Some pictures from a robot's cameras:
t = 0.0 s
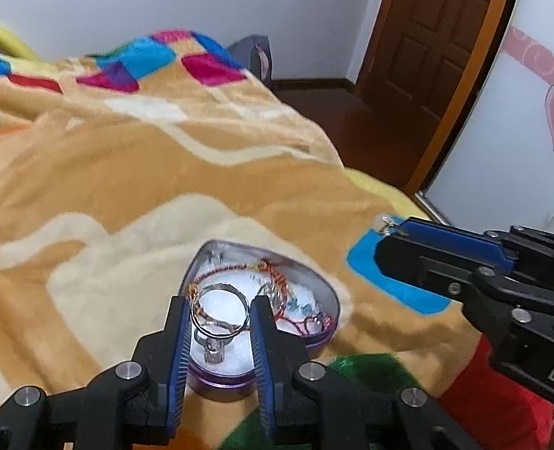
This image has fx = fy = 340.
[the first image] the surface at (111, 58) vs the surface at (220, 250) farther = The surface at (111, 58).
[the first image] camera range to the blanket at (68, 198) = 0.226 m.
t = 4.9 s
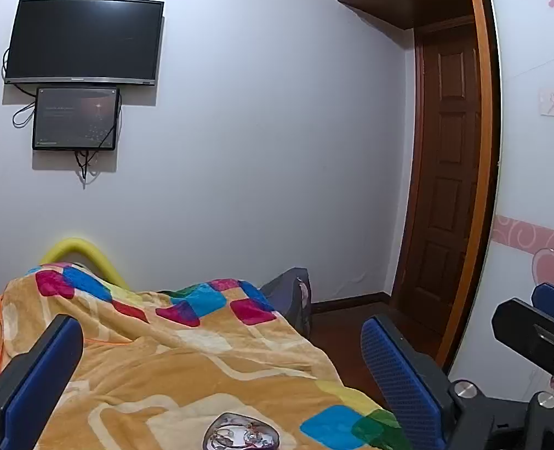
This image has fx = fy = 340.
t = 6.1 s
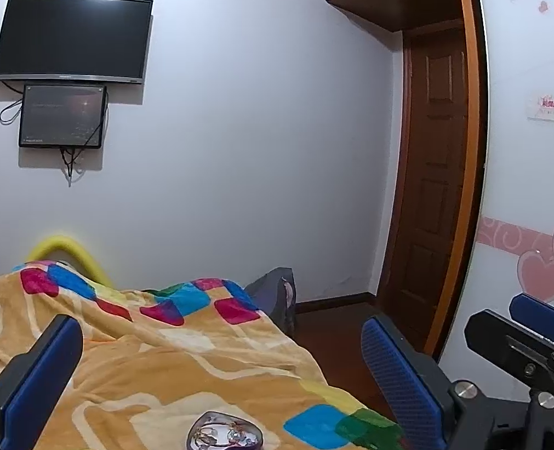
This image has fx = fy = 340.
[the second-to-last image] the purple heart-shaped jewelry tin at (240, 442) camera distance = 0.387 m.
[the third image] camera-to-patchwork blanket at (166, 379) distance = 0.492 m.
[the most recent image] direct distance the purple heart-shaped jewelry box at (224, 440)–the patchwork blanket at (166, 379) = 0.160 m.
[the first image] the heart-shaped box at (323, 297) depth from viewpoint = 0.208 m.
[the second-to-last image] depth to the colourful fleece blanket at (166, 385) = 0.482 m.
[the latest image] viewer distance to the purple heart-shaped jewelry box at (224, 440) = 0.386 m.
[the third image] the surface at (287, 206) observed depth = 1.965 m.
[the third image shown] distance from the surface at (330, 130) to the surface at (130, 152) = 1.190 m.
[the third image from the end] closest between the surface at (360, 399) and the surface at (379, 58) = The surface at (360, 399).
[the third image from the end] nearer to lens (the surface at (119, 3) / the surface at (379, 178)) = The surface at (119, 3).
